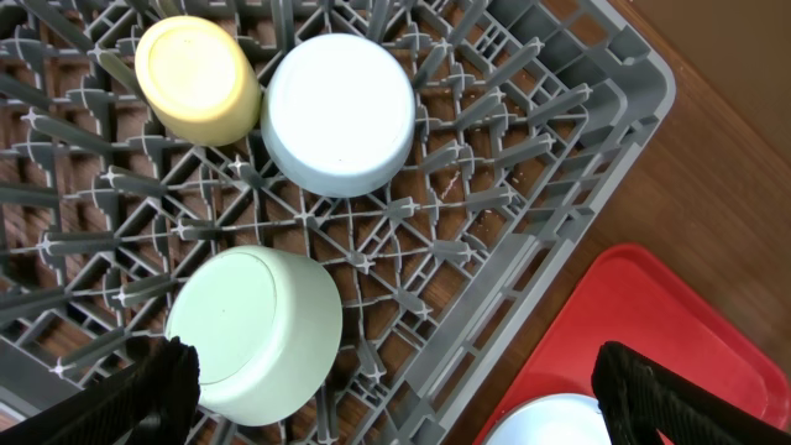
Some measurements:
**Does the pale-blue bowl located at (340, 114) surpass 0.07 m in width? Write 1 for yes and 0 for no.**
1

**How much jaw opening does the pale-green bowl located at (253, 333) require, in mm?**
About 110 mm.

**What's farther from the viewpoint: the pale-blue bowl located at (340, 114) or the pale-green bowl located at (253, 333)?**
The pale-blue bowl.

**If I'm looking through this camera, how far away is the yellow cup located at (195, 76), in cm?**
About 22 cm.

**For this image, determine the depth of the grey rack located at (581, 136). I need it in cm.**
About 39 cm.

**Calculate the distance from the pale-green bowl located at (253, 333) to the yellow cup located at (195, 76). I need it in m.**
About 0.15 m.

